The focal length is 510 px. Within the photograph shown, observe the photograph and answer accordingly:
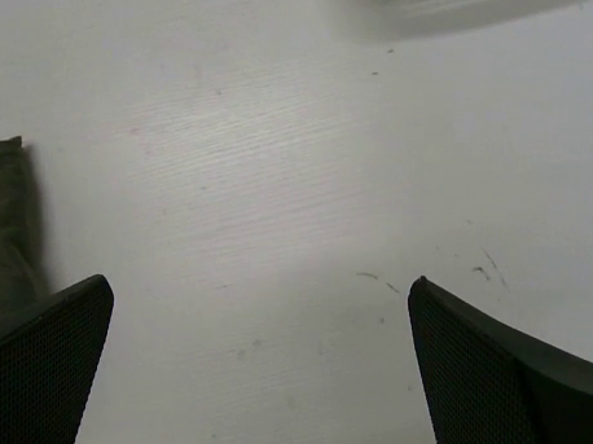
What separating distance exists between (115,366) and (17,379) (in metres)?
0.337

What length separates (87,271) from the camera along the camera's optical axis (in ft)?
1.359

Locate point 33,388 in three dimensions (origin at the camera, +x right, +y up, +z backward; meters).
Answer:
(-0.055, -0.035, -0.102)

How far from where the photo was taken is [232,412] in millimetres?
399

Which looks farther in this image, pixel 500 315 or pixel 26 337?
pixel 500 315

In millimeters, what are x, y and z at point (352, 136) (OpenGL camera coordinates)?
(45, 68, -411)

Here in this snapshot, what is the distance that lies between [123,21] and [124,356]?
283mm

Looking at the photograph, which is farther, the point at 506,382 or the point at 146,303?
the point at 146,303

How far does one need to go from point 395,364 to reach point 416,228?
10.8 centimetres

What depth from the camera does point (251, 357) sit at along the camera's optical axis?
1.317ft

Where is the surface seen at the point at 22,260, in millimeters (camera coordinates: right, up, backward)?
(-214, -30, -386)

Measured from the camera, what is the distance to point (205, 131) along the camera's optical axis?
41.8cm

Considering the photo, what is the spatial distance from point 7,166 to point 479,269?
15.12 inches

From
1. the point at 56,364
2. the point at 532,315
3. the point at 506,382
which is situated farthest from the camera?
the point at 532,315

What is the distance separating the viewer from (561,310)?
39.2 cm

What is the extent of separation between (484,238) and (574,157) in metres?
0.094

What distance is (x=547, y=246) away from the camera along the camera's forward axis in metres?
0.396

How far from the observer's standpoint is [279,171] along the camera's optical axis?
1.352 feet

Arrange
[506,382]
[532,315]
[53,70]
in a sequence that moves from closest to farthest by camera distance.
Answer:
[506,382]
[532,315]
[53,70]

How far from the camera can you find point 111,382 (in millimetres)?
406

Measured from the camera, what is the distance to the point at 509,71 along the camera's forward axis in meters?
0.409

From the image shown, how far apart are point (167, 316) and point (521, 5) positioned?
0.379 m

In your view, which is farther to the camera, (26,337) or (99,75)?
(99,75)
